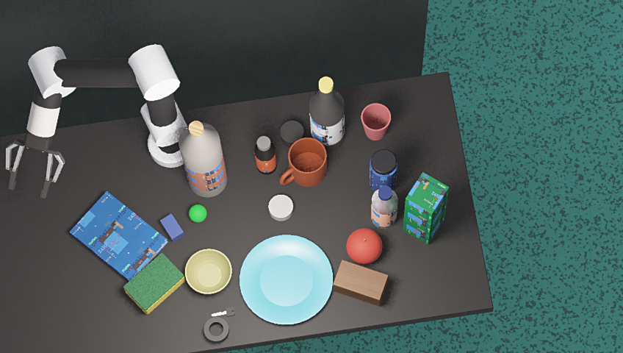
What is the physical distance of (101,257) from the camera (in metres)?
3.766

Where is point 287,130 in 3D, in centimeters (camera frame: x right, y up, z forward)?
(-5.4, 10.4, 384.5)

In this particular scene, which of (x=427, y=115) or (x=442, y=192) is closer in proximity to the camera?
(x=442, y=192)

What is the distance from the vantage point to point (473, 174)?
187.45 inches

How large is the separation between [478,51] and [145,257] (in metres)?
1.510

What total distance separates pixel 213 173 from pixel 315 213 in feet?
0.856

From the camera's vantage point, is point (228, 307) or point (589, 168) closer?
point (228, 307)

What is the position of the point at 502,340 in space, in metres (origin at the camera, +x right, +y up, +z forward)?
(0.514, -0.441, 4.595)

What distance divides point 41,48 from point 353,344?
3.872 ft

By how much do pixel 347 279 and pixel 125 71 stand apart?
669 mm

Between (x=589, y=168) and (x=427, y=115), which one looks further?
(x=589, y=168)

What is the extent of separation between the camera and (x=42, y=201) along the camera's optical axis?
3831mm

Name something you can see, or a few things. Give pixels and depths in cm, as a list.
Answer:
- block (172, 227): 377.9 cm
- bottle (327, 115): 367.2 cm

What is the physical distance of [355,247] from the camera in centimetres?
370.7

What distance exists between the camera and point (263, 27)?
165.80 inches

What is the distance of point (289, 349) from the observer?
4.599 metres

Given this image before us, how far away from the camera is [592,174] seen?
4.753 meters

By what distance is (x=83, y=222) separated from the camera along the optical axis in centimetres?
379.4
